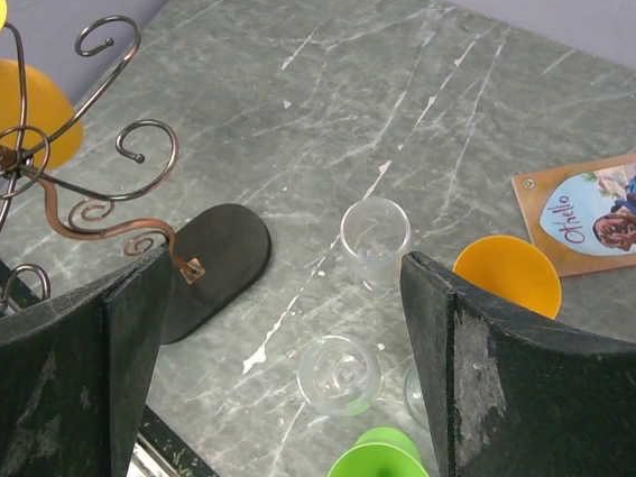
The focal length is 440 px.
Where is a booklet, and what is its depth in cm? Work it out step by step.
Location: (588, 212)
Endpoints: (582, 162), (602, 269)
Span in pixels = sqrt((602 - 582)^2 + (269 - 162)^2) = 109 px
Real span: about 13.0 cm
Depth = focal length * real span / span in pixels = 440 * 13.0 / 109 = 52.5 cm
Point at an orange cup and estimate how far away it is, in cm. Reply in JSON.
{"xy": [503, 264], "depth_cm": 38.6}
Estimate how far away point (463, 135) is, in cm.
58.3
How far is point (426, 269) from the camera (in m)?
0.12
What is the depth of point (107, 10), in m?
0.74
